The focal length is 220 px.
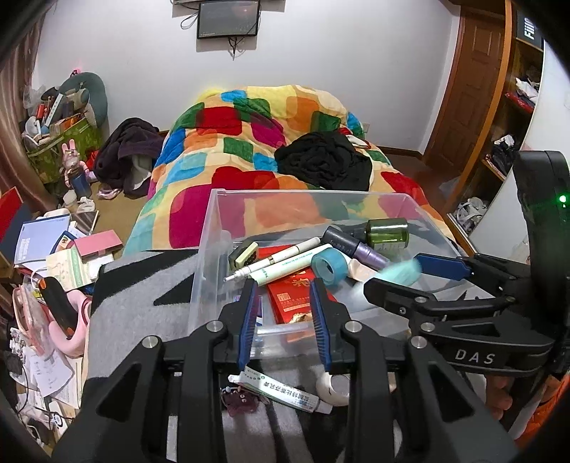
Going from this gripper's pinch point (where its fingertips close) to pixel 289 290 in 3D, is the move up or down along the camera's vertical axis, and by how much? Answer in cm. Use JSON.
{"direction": "down", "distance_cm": 2.3}

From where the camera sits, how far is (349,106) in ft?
5.310

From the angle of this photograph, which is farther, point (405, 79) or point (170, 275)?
point (405, 79)

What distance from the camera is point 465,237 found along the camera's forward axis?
112.1cm

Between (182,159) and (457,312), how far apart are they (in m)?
0.668

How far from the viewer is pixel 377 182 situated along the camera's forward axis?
24.68 inches

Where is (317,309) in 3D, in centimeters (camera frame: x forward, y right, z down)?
(8.9, 1.4, 3.4)

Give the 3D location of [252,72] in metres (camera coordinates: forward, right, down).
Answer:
(1.256, -0.235, -1.117)

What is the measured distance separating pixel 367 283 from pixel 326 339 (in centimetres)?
8.4

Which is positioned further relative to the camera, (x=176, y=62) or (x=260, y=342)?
(x=176, y=62)

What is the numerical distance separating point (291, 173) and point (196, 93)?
124.6 centimetres

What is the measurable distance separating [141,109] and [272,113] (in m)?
1.198

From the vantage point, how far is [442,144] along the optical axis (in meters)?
1.705

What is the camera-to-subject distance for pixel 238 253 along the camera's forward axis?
0.222 metres

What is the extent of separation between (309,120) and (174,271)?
2.477 ft

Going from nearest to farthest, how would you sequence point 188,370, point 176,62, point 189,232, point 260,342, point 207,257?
point 188,370 < point 260,342 < point 207,257 < point 189,232 < point 176,62

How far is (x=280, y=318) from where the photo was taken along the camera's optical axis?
0.175 meters

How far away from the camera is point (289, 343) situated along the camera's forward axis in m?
0.139

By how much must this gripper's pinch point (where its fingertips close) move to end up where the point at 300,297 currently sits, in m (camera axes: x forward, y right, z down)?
(0.060, 0.014, 0.026)

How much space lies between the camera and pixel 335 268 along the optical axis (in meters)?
0.213

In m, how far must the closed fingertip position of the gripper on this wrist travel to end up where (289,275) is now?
0.098

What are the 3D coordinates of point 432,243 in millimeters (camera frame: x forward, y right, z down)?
(220, 176, 16)

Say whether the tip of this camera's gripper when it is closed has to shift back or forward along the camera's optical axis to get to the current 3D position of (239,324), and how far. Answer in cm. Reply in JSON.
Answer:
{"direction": "back", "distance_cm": 5.3}

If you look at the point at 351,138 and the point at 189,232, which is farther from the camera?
the point at 351,138

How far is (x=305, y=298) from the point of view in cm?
19.0

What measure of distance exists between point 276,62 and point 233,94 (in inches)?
34.45

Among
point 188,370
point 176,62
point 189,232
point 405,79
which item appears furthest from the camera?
point 405,79
